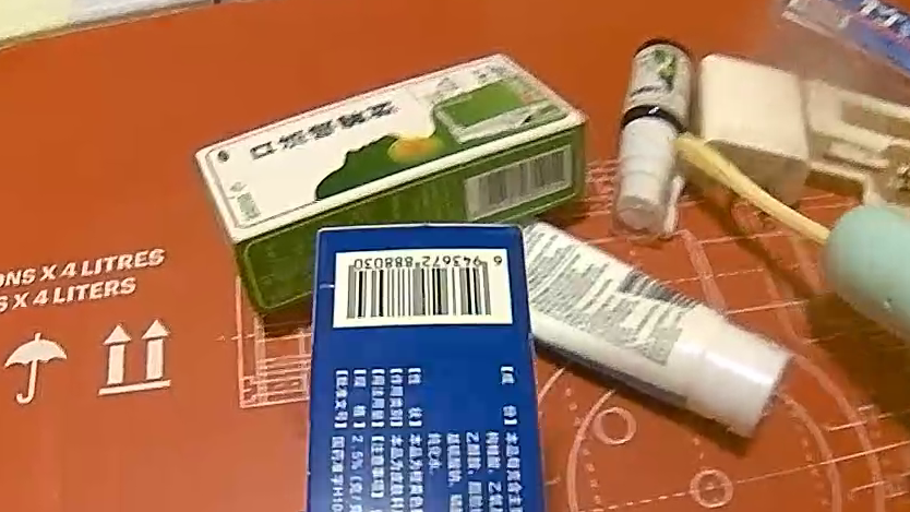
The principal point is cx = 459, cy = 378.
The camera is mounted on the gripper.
Query: Suppose the camera sits at the origin with axes x right, y down, z forward. Where, in m, is the small white spray bottle?
Result: (0.077, -0.068, 0.269)
Query: Tell me the coordinates of the barcode in the camera's frame of reference, where the axes are x right, y down, z forward, in m.
Result: (-0.001, -0.008, 0.140)
